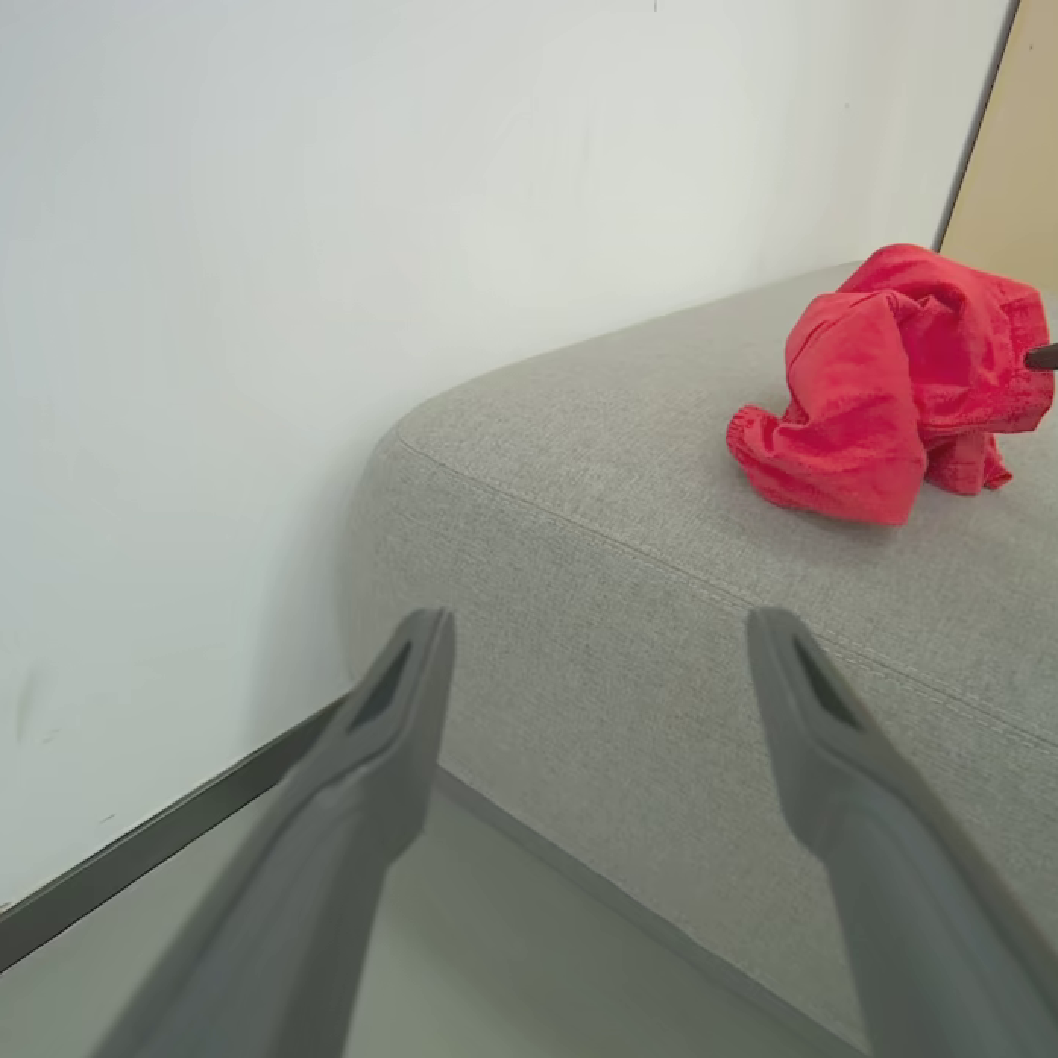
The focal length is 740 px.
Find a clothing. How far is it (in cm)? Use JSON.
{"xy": [910, 381], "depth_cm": 33.8}
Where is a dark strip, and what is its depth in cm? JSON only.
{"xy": [998, 58], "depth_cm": 135.5}
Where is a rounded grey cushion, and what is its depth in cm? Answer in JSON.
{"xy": [1037, 624], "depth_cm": 32.8}
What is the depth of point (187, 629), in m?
0.471
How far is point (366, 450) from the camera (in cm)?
53.0
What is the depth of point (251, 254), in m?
0.398
